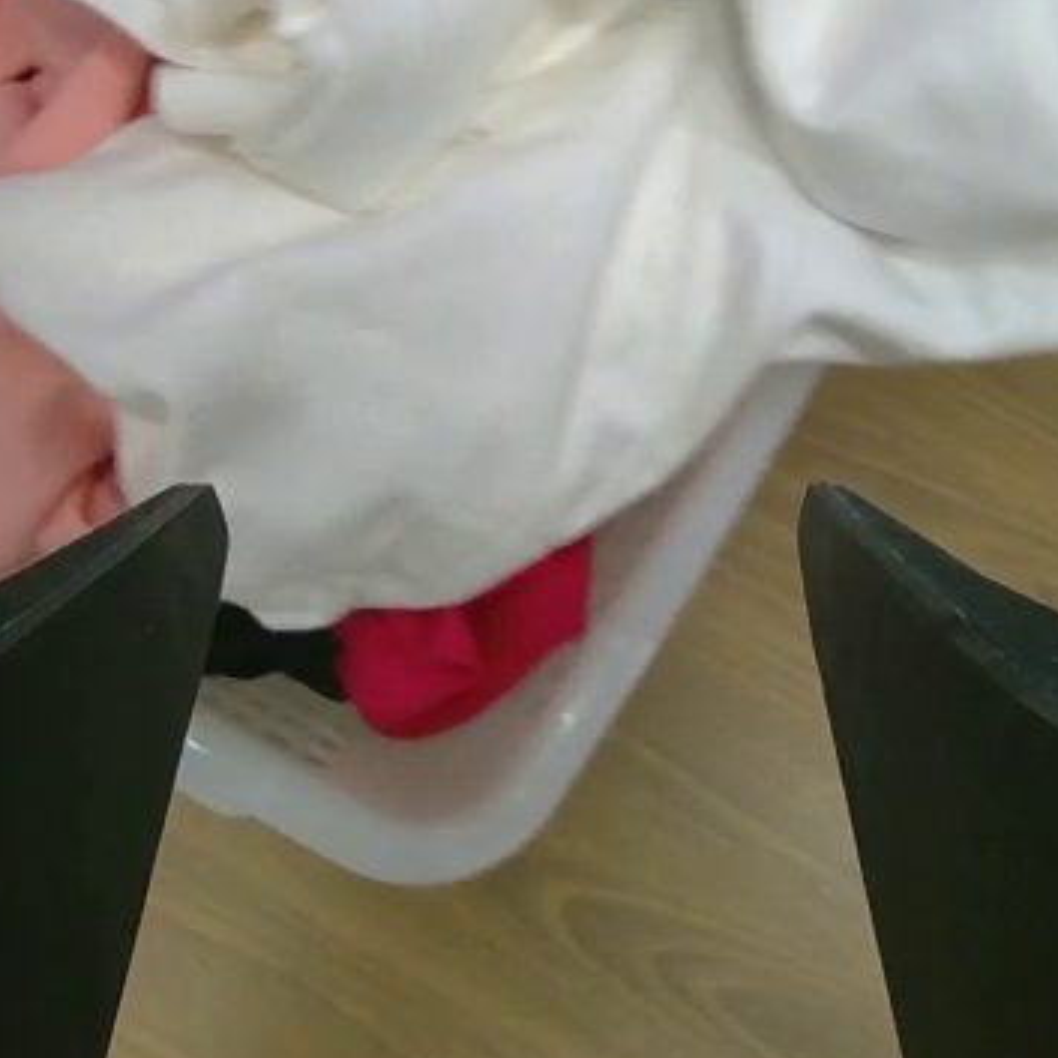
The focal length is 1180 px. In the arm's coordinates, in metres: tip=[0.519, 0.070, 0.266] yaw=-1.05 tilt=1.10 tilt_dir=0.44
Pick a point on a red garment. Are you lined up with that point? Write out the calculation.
Red garment: at (424, 669)
Going straight down, the gripper lands at: (450, 564)
Gap right in the picture ≈ -0.002 m
Gap up in the picture ≈ -0.024 m
Picture right, in the arm's axes = (cos(yaw), sin(yaw)) = (cos(-1.05), sin(-1.05)) = (0.498, -0.867)
Picture up, in the arm's axes = (-sin(yaw), cos(yaw)) = (0.867, 0.498)
Move = gap right * picture right + gap up * picture up = -0.002 * (0.498, -0.867) + (-0.024) * (0.867, 0.498) = (-0.022, -0.010) m
Goal = tip + move = (0.519, 0.070) + (-0.022, -0.010) = (0.497, 0.060) m
Distance to move = sqrt((-0.022)^2 + (-0.010)^2) = 0.024 m
Lined up (within 0.02 m)? 0.024 >= 0.02, so no
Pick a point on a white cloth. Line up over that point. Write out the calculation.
White cloth: at (505, 166)
Going straight down, the gripper lands at: (450, 564)
Gap right in the picture ≈ 0.008 m
Gap up in the picture ≈ 0.080 m
Picture right, in the arm's axes = (cos(yaw), sin(yaw)) = (cos(-1.05), sin(-1.05)) = (0.498, -0.867)
Picture up, in the arm's axes = (-sin(yaw), cos(yaw)) = (0.867, 0.498)
Move = gap right * picture right + gap up * picture up = 0.008 * (0.498, -0.867) + 0.080 * (0.867, 0.498) = (0.073, 0.033) m
Goal = tip + move = (0.519, 0.070) + (0.073, 0.033) = (0.592, 0.103) m
Distance to move = sqrt(0.073^2 + 0.033^2) = 0.080 m
Lined up already (within 0.02 m)? 0.080 >= 0.02, so no
